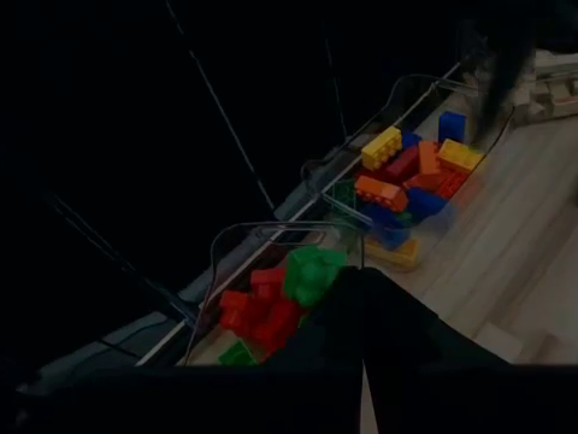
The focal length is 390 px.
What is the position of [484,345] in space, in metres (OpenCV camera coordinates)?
(0.208, 0.137, 0.394)

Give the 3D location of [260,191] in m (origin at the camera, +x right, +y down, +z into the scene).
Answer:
(-0.117, -0.110, 1.688)

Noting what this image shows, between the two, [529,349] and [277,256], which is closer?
[529,349]

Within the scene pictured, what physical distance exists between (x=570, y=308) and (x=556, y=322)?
2.4 cm

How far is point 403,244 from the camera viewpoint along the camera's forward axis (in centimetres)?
47.0

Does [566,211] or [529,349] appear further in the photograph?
[566,211]

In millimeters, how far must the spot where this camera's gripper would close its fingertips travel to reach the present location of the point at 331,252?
338

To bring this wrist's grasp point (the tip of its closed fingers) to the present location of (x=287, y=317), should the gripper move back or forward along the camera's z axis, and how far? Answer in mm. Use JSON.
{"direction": "forward", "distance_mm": 336}

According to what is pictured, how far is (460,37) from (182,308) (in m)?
0.607

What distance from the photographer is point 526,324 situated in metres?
0.396

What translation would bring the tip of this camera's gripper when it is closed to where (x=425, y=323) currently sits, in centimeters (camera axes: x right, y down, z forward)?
(0.4, -0.1, -3.9)

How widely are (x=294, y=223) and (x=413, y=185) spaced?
0.171m

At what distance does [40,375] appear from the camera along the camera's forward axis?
1.481m

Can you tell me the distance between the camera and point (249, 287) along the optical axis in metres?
0.506

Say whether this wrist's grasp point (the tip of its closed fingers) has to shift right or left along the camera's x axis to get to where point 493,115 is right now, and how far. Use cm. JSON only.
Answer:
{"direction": "right", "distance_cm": 9.5}

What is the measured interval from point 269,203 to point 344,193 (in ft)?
4.083

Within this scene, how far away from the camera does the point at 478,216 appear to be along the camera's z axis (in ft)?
1.634

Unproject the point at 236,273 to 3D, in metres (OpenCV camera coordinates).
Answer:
(-0.066, 0.072, 0.510)

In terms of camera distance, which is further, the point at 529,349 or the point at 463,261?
the point at 463,261

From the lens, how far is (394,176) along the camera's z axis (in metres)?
0.533

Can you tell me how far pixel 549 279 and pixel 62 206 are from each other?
1.241 m

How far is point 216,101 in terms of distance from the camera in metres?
1.376

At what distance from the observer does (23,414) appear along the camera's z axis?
1256mm

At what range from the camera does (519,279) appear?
430 mm

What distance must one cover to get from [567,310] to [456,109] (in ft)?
1.202
